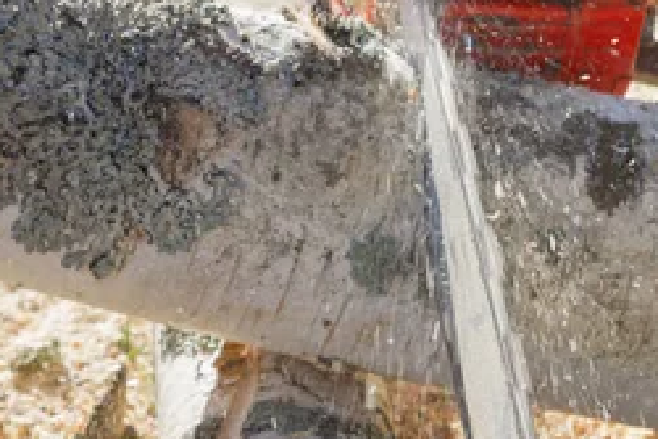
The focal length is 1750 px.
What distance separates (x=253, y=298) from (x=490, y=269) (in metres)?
0.41

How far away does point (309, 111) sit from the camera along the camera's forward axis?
2.62 m

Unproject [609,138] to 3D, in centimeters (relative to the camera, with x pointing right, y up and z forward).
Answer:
(43, 13, 277)

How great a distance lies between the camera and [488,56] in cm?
287

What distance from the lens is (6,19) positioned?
2514 millimetres

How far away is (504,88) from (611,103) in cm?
19

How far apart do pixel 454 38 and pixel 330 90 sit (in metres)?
0.28

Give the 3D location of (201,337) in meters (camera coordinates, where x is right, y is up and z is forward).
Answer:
(-0.23, -0.21, 3.09)

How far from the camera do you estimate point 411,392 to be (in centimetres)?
324

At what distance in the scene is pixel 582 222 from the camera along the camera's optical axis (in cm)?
273

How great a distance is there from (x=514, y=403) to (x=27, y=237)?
0.76 meters

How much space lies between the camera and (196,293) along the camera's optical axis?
2.68 m

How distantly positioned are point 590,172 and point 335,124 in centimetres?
41

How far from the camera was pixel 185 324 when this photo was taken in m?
2.75

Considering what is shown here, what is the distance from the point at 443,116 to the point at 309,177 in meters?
0.22

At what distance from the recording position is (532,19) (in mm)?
2872

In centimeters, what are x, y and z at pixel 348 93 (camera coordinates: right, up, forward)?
(3, 19, 264)

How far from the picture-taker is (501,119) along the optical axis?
8.95 feet
